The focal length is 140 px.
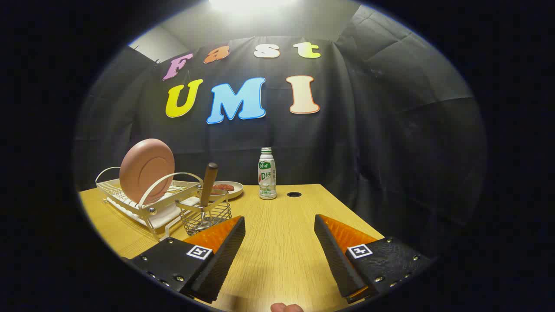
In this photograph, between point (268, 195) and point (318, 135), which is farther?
point (318, 135)

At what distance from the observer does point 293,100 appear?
2.309 feet

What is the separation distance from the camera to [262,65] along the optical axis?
0.703 m

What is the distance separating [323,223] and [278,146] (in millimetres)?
607

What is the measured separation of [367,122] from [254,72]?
737 mm

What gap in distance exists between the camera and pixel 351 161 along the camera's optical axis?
0.726m

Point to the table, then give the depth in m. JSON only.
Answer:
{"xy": [277, 251], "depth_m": 0.177}

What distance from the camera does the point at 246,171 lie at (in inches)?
27.68

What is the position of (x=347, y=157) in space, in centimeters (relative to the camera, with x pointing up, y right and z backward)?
(2.4, 35.6, -72.5)

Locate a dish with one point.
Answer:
(229,189)

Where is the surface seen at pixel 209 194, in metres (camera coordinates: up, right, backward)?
(-0.051, -0.099, -0.171)

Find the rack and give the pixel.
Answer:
(138,200)

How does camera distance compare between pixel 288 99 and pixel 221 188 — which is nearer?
pixel 221 188

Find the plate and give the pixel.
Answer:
[147, 170]

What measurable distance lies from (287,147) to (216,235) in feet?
2.084

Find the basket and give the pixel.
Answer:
(204,216)

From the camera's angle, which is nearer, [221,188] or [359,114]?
[221,188]

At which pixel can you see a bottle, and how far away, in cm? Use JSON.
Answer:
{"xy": [267, 174], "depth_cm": 45.9}

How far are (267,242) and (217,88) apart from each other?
91.6 centimetres

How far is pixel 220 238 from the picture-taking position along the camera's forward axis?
0.301 feet

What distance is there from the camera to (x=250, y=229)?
254 mm

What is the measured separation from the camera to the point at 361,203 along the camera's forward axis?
662 millimetres

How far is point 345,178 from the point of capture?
0.729 metres
